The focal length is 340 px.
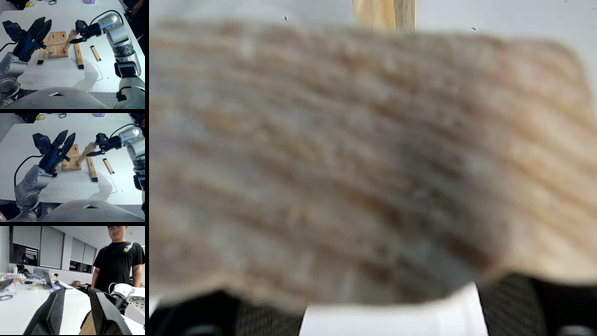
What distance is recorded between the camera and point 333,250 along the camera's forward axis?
86 millimetres

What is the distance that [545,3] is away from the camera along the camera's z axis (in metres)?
0.384

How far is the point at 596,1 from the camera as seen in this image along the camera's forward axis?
39.3 centimetres

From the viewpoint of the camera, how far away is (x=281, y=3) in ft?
1.172

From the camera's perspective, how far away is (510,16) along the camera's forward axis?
37.0 centimetres

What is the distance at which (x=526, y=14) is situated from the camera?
1.226 feet

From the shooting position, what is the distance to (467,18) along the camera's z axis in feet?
1.191

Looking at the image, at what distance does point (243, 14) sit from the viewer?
13.69 inches
